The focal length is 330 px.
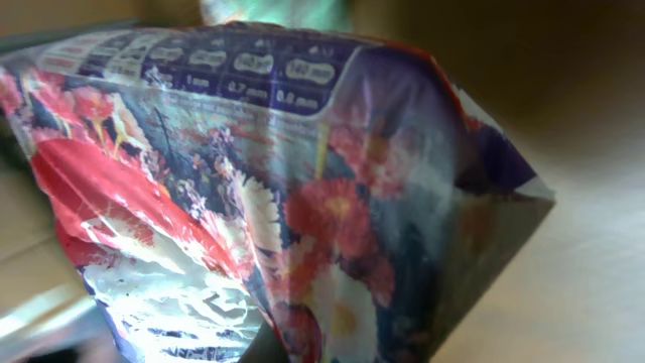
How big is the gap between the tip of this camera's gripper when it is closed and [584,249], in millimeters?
113

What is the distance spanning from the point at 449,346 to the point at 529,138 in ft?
0.661

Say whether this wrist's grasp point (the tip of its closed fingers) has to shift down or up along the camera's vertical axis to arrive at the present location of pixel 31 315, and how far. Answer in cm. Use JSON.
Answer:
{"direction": "down", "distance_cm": 31.6}

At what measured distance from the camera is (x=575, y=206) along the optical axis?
0.124 metres

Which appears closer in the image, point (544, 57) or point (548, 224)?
point (544, 57)

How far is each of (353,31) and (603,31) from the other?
111 mm

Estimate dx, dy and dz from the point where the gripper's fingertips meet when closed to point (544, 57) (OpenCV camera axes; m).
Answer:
(0.076, -0.076, 0.014)

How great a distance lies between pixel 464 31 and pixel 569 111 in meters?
0.048

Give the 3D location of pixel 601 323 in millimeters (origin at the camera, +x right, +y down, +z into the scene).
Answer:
(122, 62, 141)

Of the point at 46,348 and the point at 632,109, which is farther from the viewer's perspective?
the point at 46,348

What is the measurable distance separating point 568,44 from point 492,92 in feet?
0.100

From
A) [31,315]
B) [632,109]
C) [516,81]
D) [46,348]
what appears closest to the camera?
[632,109]

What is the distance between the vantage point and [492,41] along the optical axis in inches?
4.73

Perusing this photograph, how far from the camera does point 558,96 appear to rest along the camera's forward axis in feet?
0.364

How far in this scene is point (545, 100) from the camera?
0.115 meters

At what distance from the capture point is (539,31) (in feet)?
0.348

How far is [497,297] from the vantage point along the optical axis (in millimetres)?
186

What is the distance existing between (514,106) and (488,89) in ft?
0.040

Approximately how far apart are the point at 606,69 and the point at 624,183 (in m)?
0.039

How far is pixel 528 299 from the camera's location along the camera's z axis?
168 millimetres

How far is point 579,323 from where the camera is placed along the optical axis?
149mm

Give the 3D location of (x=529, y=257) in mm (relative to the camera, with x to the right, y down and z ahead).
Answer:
(100, 37, 154)

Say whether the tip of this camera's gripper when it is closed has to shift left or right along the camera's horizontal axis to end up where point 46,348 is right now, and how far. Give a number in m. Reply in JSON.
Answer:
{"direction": "left", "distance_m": 0.321}

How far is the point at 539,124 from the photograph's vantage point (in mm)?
121

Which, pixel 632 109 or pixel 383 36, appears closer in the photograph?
pixel 632 109

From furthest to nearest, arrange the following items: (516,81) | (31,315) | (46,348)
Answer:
1. (31,315)
2. (46,348)
3. (516,81)

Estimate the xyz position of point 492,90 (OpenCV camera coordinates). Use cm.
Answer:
(6.9, -3.6, 12.9)
